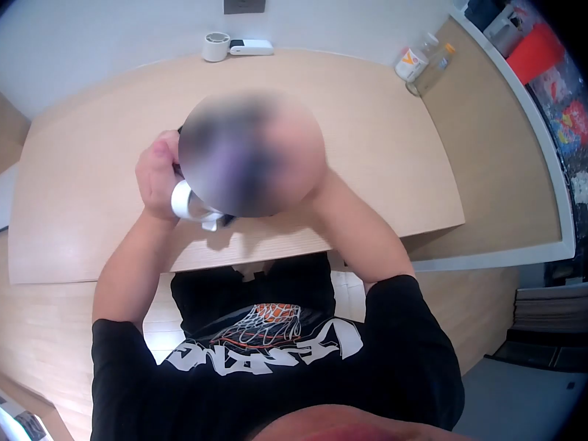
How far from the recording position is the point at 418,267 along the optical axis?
23.20 inches

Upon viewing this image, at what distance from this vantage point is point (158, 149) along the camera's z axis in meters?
0.169

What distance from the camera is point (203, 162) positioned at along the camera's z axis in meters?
0.184

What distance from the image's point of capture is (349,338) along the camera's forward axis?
0.870 feet

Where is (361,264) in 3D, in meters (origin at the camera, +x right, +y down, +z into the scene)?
(0.101, 0.064, 0.321)

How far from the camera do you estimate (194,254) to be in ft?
1.025

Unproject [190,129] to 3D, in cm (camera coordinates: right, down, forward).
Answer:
(-9.2, -8.5, 17.9)

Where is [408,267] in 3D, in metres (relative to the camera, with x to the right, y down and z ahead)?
(0.186, 0.073, 0.325)

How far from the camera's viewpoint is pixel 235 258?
329 millimetres

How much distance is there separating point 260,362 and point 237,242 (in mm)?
178

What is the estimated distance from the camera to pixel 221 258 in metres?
0.324

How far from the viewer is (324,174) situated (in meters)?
0.247

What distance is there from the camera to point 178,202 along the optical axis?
7.70 inches
